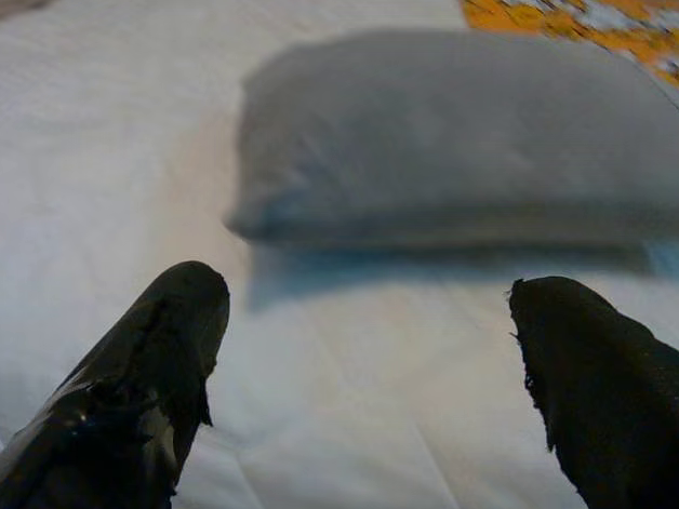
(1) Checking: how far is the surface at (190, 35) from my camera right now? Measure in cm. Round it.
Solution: 67 centimetres
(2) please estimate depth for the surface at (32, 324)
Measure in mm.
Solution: 306 millimetres
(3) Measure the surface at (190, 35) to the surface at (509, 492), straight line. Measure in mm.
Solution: 705 millimetres
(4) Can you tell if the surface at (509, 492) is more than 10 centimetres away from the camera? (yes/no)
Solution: yes
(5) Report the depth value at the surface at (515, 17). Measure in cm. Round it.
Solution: 82 centimetres
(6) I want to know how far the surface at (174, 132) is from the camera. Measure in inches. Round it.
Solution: 18 inches
